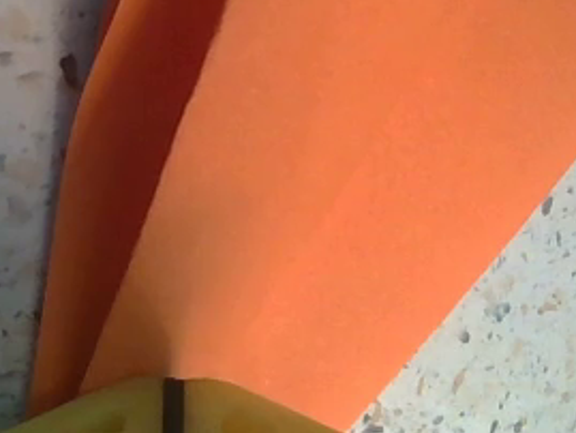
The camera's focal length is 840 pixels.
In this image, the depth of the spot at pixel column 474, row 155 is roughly 0.124 m.
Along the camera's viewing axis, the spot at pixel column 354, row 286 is 0.114 m out.
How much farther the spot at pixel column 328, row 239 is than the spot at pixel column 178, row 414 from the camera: 0.027 m.
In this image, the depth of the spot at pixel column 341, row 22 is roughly 0.101 m.
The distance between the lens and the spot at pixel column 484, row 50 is 0.121 m.
